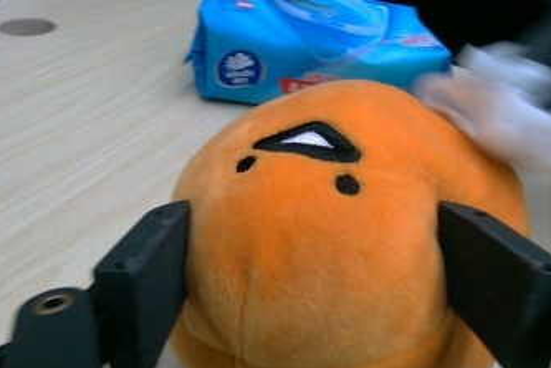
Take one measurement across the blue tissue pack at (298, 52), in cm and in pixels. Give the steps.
True size ≈ 19.3 cm
Endpoints: (191, 52), (449, 52)
Apparent size = 449 − 191 = 258 px
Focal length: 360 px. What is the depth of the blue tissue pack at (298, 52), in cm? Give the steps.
Depth = focal length × true size ÷ apparent size = 360 × 19.3 ÷ 258 = 26.9 cm
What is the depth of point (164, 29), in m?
0.388
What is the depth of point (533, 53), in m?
0.111
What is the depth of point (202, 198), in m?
0.091
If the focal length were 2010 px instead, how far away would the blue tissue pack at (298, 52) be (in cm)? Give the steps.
Depth = focal length × true size ÷ apparent size = 2010 × 19.3 ÷ 258 = 150.4 cm
